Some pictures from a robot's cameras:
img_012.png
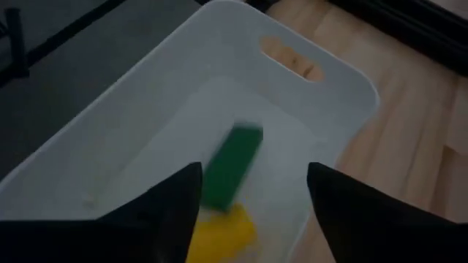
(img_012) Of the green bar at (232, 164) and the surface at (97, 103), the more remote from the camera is the green bar at (232, 164).
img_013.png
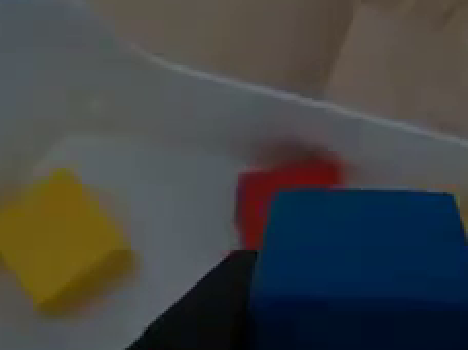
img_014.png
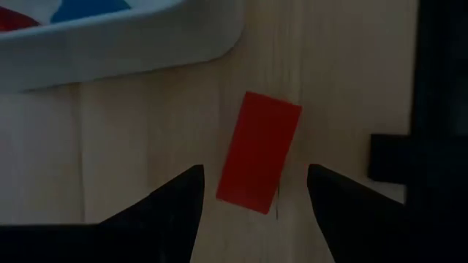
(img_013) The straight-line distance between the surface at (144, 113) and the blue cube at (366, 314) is 150 millimetres.
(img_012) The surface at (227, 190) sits 171 millimetres from the camera.
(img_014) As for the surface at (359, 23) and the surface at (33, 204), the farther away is the surface at (33, 204).
